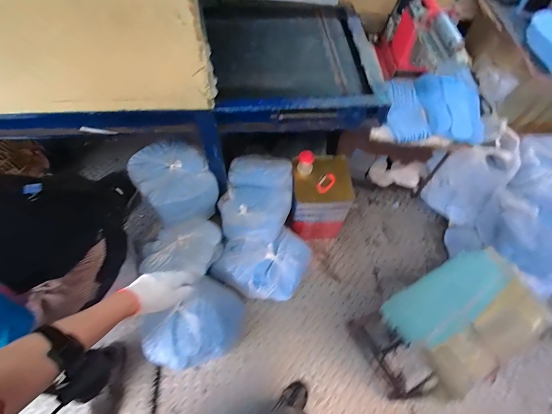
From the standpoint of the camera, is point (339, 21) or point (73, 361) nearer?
point (73, 361)

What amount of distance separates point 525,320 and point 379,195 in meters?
0.83

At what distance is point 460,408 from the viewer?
112.9 centimetres

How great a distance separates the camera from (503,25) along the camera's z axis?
3.508 feet

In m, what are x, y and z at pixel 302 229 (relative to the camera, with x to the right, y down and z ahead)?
(0.122, 0.103, 1.374)

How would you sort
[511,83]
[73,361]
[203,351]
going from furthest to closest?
[511,83], [203,351], [73,361]

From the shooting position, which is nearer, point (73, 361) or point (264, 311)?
point (73, 361)

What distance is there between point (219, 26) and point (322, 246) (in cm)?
99.3

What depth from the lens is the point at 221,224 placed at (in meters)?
1.24

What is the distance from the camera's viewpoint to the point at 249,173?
1.19 meters

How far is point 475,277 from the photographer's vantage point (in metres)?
0.84

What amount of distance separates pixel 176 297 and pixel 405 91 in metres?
0.95

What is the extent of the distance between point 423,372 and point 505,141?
3.226 ft

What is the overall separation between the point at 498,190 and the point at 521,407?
2.743ft

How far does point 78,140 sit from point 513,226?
191.0 cm

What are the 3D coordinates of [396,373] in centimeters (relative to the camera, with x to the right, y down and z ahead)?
(46.3, 63.7, 116.5)

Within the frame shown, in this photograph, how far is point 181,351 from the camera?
1019 millimetres

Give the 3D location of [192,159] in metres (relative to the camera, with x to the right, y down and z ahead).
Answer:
(-0.307, -0.173, 1.117)

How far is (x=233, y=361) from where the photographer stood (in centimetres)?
117.7

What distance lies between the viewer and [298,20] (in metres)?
1.17

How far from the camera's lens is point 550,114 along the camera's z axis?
51.70 inches

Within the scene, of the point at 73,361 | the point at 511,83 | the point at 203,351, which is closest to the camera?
the point at 73,361

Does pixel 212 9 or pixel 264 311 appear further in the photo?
pixel 264 311
